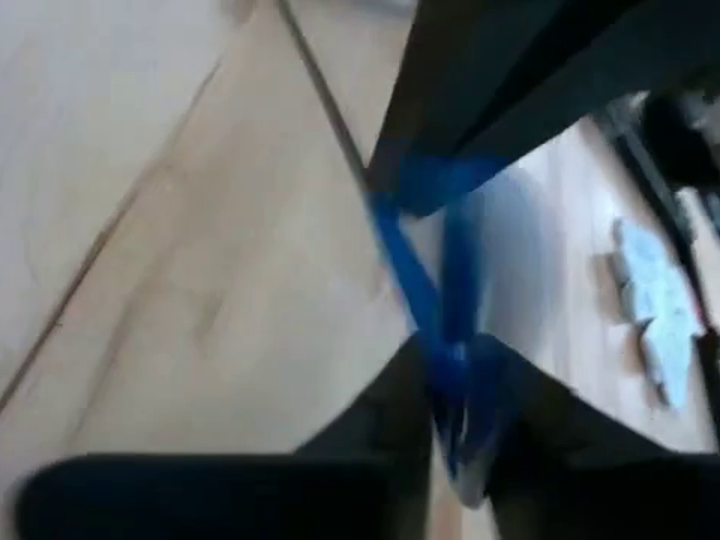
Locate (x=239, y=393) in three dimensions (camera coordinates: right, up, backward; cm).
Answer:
(-2.8, -2.9, -11.6)

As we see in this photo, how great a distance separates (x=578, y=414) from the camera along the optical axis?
0.214ft

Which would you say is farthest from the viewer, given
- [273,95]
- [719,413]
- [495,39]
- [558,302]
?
[719,413]

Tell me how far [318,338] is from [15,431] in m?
0.070

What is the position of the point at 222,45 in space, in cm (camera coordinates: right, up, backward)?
(-4.0, 6.5, -14.6)

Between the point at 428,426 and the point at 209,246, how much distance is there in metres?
0.073

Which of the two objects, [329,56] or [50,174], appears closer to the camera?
[50,174]

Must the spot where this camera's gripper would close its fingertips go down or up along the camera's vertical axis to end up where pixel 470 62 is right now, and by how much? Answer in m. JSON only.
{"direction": "up", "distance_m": 0.054}

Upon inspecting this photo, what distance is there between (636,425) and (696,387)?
0.226 meters

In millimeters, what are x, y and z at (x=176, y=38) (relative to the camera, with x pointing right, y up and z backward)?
(-49, 62, -134)

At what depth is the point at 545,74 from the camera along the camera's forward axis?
3.23 inches

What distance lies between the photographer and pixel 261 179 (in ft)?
0.462

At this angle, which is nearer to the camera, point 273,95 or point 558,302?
point 273,95

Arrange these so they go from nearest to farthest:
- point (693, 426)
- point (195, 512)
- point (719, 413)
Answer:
point (195, 512)
point (693, 426)
point (719, 413)

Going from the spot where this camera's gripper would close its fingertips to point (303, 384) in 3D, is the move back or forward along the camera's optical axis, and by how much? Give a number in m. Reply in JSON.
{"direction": "forward", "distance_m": 0.022}

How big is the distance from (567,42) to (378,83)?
0.425 feet

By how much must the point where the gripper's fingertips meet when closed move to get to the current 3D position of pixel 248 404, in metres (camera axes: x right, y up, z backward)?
(-0.047, -0.012, -0.009)

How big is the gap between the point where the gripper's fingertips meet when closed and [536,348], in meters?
0.143

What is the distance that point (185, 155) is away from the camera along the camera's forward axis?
4.94 inches

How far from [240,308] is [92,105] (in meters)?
0.056

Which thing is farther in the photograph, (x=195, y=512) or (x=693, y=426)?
(x=693, y=426)

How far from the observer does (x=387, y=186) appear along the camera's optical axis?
91mm

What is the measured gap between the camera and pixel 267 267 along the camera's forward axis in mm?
133

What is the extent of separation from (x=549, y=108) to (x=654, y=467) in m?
0.066

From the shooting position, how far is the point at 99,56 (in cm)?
11.7

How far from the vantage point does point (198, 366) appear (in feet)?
0.365

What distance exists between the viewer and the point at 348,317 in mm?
148
